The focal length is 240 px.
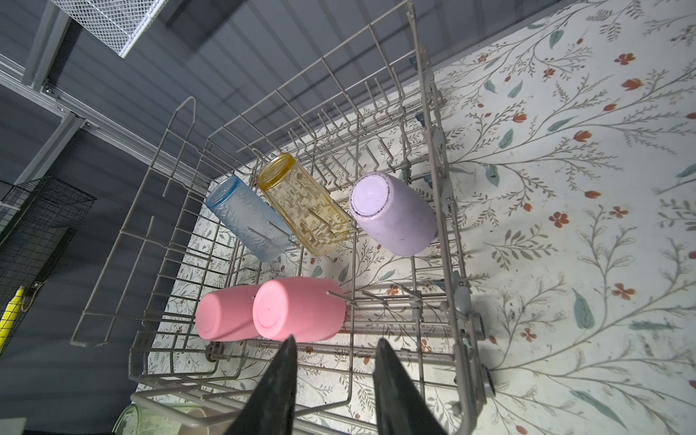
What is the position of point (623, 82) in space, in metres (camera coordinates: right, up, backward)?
(0.344, 0.145, -0.291)

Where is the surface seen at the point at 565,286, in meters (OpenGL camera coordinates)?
(0.235, -0.070, -0.250)

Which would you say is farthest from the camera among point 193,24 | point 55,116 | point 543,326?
point 55,116

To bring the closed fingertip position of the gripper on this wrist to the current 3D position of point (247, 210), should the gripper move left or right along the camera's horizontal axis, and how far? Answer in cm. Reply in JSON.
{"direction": "left", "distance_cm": 14.6}

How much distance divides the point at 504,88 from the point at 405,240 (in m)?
0.30

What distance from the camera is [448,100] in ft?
1.41

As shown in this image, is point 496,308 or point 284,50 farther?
point 284,50

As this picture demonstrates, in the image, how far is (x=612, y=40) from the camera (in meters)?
0.32

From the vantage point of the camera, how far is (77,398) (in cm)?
59.1

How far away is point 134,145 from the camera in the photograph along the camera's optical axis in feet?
2.51

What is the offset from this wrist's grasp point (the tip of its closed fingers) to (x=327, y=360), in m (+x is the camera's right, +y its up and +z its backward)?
(-0.015, -0.154, -0.268)

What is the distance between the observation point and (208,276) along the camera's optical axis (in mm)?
648

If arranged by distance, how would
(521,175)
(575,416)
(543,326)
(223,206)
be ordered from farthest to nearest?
(223,206) → (521,175) → (543,326) → (575,416)

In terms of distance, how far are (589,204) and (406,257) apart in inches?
8.21

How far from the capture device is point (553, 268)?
0.26 m

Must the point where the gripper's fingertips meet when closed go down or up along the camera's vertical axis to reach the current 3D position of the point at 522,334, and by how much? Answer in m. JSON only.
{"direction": "down", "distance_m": 0.067}

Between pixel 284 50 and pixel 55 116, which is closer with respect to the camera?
pixel 284 50

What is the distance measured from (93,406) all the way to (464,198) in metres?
0.96

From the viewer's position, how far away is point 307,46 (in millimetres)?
499

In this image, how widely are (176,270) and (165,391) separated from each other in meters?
0.63

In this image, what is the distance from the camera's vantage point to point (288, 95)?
60.2 centimetres

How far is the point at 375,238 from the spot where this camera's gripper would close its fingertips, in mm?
173

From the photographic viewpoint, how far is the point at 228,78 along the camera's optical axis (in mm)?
573

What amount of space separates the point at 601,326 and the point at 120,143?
1.08 metres

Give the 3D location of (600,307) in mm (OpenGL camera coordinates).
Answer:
(250, -83, -230)

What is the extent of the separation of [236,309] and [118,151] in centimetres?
73.0

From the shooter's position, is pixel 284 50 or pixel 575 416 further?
pixel 284 50
